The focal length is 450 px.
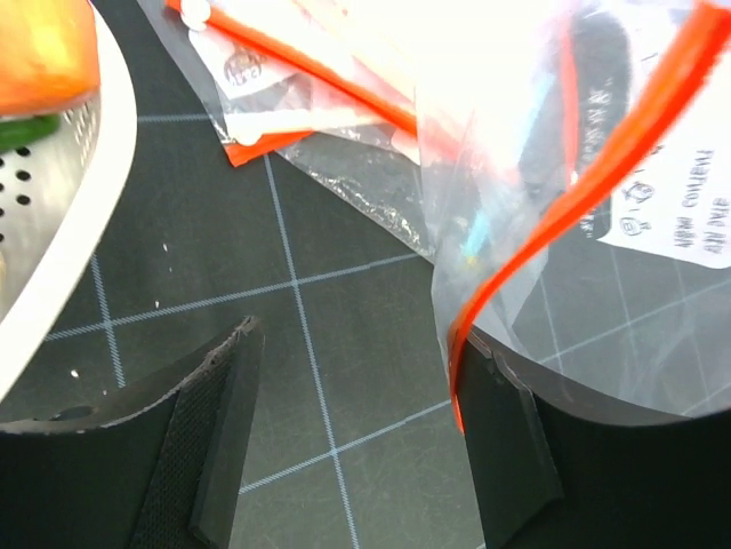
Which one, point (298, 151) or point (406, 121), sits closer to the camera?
point (298, 151)

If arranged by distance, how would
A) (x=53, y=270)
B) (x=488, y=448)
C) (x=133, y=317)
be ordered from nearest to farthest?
(x=488, y=448), (x=53, y=270), (x=133, y=317)

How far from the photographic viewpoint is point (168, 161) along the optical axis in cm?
25.2

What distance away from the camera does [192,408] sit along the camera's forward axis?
87 mm

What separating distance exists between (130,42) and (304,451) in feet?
0.838

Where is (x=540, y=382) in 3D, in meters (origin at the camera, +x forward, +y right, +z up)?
(0.090, 0.035, -0.021)

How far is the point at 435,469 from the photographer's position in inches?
12.19

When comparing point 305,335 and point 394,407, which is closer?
point 305,335

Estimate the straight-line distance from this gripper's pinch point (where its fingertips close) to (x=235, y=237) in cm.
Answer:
14.3

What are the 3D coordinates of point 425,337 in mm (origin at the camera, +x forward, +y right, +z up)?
(318, 42, -43)

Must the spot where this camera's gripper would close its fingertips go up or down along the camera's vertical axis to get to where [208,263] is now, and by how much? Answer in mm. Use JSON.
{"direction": "up", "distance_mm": 26}

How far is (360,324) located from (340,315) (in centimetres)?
1.5

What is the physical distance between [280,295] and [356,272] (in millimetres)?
54

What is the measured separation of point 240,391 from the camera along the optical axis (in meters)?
0.121

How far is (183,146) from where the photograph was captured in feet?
0.841

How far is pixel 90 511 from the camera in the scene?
0.192ft

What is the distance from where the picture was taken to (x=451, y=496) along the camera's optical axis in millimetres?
313

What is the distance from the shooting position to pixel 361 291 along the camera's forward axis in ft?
0.980

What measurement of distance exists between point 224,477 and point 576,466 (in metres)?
0.080

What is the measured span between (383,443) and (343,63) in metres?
0.255

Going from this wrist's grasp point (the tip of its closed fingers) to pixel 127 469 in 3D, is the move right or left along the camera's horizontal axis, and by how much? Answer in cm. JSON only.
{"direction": "left", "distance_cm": 3.1}

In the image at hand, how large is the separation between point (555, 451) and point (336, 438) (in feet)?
0.744

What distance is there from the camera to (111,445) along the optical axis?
59 mm

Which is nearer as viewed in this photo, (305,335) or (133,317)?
(133,317)

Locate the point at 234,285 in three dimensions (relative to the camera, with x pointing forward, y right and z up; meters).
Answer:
(0.261, -0.077, -0.005)

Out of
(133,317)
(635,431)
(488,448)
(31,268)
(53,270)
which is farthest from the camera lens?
(133,317)

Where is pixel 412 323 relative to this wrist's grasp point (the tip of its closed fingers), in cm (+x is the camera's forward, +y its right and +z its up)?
(16.5, 3.6, -1.4)
